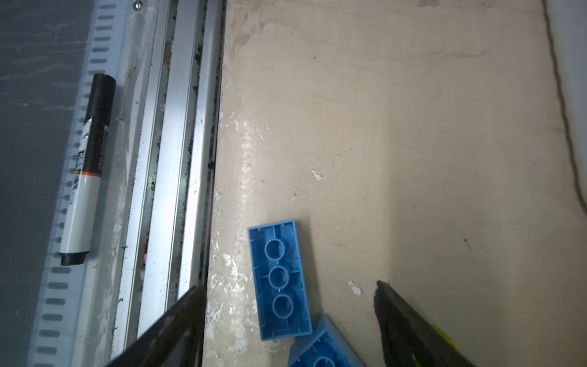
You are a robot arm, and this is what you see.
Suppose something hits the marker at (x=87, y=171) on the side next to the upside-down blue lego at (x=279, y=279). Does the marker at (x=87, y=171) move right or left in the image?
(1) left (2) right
(1)
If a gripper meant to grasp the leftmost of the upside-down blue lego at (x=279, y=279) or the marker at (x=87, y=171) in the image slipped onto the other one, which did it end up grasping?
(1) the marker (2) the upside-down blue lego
(2)
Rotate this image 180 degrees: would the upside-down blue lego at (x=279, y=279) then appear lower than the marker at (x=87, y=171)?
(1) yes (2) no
(2)
